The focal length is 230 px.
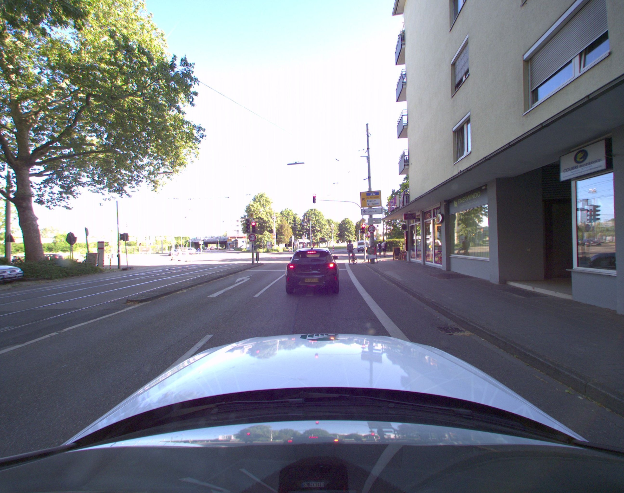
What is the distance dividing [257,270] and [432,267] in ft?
32.8

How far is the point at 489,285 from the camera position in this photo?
22.5 feet

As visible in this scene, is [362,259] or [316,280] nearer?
[316,280]

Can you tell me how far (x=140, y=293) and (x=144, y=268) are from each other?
15517 mm

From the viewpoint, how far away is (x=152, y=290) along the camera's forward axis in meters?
7.46

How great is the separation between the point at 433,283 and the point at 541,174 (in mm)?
4533

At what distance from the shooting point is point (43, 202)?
17.5 m

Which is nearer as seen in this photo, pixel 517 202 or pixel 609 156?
pixel 609 156

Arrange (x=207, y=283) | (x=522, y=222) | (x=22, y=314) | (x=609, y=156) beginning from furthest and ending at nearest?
(x=207, y=283) > (x=522, y=222) > (x=22, y=314) > (x=609, y=156)

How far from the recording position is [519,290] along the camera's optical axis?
242 inches

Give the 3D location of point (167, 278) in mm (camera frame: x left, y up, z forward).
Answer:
(7602, -1665, 11949)

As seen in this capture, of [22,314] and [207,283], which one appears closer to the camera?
[22,314]

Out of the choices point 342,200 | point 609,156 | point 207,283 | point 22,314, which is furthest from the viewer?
point 342,200

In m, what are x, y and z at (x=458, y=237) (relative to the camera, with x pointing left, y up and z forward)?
(-6.42, 0.35, 10.53)

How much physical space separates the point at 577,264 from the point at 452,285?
8.85 ft

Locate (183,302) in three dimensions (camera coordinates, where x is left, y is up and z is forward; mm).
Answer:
(3656, -1551, 6426)

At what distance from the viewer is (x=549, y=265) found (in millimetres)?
7099

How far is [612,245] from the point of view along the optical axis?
4078 millimetres

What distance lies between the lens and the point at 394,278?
9348 millimetres

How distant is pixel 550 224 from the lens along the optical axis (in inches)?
279

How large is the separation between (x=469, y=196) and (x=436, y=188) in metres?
1.85

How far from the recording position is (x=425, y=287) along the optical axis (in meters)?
7.28

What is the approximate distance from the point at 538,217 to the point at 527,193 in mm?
770
